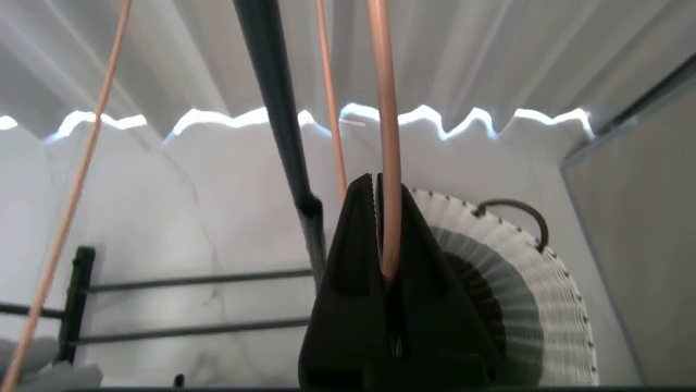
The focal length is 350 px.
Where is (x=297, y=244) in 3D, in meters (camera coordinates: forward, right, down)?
(1.119, -0.151, 0.156)

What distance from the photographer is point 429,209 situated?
0.76 meters

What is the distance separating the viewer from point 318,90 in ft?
3.64

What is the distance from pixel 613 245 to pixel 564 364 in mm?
603

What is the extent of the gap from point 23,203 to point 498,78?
158.9 cm

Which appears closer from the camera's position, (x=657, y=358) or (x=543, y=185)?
(x=657, y=358)

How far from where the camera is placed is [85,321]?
100.9cm

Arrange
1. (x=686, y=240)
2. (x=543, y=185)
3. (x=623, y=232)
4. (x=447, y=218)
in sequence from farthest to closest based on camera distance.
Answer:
(x=543, y=185) → (x=623, y=232) → (x=686, y=240) → (x=447, y=218)

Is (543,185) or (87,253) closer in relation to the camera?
(87,253)

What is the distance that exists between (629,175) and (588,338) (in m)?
0.66

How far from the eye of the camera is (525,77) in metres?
1.09

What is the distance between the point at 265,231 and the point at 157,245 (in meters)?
0.34

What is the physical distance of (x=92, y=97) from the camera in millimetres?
1133

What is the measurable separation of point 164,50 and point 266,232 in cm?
60.4

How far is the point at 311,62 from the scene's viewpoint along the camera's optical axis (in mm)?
1005

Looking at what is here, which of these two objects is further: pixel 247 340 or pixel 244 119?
pixel 244 119

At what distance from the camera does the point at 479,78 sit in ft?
3.57

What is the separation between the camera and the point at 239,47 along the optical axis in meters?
0.97

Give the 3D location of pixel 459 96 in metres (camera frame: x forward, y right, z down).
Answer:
(1.169, 0.382, -0.331)

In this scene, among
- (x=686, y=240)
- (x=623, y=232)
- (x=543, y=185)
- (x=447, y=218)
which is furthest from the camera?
(x=543, y=185)

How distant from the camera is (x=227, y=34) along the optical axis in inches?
36.38

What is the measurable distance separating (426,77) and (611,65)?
0.56 m

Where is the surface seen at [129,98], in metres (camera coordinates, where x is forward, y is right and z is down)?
(1.055, -0.651, -0.293)
